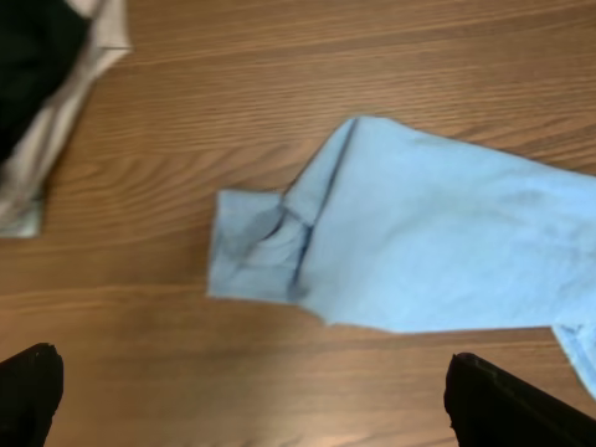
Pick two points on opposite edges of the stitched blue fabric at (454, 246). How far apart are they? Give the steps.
Actual size: about 17.7 cm
Edges: (429, 331), (485, 148)
Size in the image = sqrt((485 - 429)^2 + (331 - 148)^2) = 191 px
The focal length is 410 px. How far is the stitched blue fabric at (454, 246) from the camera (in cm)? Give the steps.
Depth = focal length * actual size / size in the image = 410 * 17.7 / 191 = 38.0 cm
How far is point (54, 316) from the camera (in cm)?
39.9
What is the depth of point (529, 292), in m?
0.37
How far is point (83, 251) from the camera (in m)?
0.40
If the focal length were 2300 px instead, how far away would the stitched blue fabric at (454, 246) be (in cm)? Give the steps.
Depth = focal length * actual size / size in the image = 2300 * 17.7 / 191 = 213.1 cm
